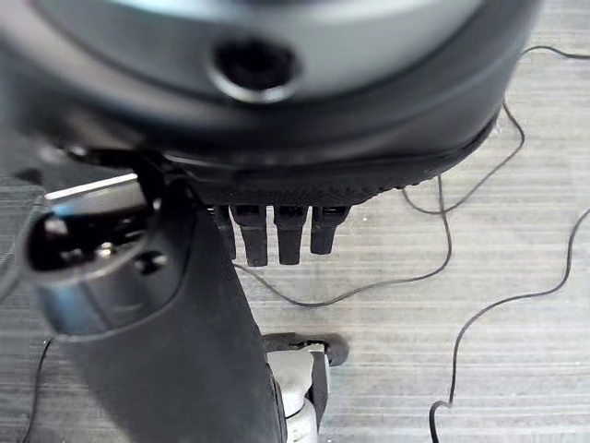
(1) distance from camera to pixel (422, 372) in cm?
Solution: about 58.4 cm
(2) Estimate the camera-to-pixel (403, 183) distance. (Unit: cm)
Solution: about 7.5 cm
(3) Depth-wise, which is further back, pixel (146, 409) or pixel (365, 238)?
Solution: pixel (365, 238)
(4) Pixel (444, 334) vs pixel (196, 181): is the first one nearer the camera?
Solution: no
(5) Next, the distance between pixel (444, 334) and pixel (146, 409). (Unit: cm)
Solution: about 65.3 cm
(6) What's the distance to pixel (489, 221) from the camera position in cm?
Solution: about 62.5 cm
